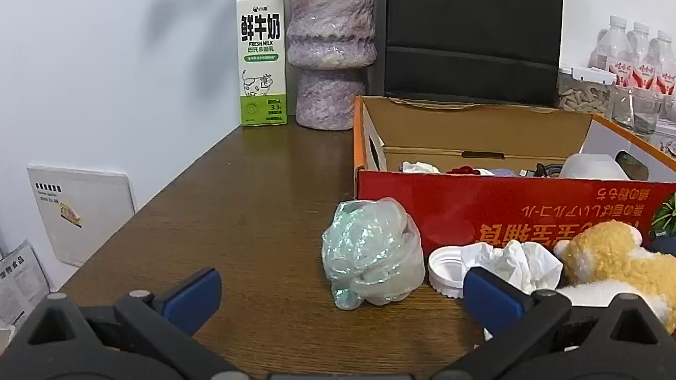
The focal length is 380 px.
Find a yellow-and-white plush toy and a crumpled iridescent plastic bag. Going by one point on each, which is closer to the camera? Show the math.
Yellow-and-white plush toy: at (621, 269), depth ~ 17.2 cm
Crumpled iridescent plastic bag: at (372, 253), depth ~ 20.7 cm
Depths: 17.2 < 20.7
Answer: yellow-and-white plush toy
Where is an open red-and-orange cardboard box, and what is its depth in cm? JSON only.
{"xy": [524, 208], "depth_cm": 24.8}
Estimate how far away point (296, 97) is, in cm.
59.0
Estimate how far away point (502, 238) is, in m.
0.260
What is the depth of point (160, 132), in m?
0.742
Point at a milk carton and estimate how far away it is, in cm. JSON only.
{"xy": [262, 52], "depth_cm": 55.1}
